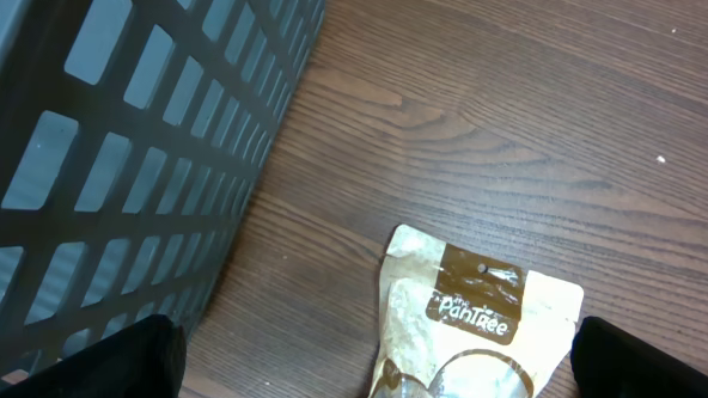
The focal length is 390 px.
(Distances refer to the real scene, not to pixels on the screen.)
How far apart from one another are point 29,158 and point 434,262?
0.265 meters

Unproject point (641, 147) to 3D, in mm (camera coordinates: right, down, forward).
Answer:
(240, -43, 315)

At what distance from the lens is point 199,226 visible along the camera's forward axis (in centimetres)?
22.8

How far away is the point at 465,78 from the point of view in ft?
1.084

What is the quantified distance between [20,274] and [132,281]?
0.211 feet

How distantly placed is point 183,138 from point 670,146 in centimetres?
36.7

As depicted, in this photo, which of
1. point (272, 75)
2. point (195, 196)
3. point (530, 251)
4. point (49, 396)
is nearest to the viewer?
point (49, 396)

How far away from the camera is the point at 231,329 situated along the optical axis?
32.8 cm

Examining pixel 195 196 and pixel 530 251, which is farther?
pixel 530 251

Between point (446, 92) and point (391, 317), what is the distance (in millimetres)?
192

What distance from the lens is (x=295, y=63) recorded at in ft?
0.952

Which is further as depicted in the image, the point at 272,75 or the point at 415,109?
the point at 415,109

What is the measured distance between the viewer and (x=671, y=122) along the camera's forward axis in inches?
12.39

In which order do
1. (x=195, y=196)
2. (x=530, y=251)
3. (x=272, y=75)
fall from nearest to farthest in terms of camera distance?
(x=195, y=196) < (x=272, y=75) < (x=530, y=251)

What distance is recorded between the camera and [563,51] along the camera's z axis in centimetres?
32.6

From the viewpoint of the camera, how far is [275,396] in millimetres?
321

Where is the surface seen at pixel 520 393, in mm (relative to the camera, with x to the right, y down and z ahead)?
(128, 150, 292)

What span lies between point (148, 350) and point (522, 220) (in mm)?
299

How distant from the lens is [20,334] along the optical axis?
122mm

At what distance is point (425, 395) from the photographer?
287 millimetres

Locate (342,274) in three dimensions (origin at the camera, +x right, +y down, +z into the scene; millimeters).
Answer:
(-9, 63, 325)

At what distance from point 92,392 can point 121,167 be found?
92 millimetres
